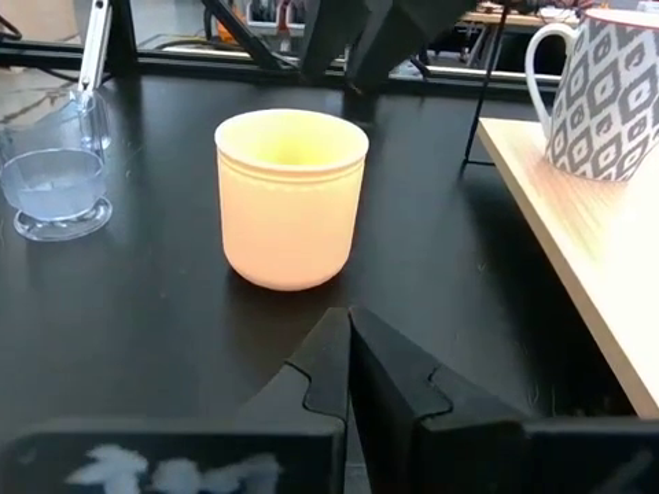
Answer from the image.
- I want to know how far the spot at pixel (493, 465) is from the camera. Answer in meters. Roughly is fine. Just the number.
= 0.04
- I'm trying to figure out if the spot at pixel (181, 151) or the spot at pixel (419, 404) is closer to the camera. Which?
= spot at pixel (419, 404)
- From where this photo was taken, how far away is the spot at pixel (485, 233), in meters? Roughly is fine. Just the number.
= 0.36
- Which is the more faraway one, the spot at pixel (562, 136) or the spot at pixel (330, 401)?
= spot at pixel (562, 136)
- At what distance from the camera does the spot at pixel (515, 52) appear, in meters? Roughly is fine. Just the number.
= 2.17
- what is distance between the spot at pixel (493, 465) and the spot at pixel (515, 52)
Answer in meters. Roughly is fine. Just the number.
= 2.48
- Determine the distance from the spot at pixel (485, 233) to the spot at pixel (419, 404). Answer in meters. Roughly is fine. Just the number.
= 0.32
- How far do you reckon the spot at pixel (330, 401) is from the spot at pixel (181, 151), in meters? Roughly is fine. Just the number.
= 0.41
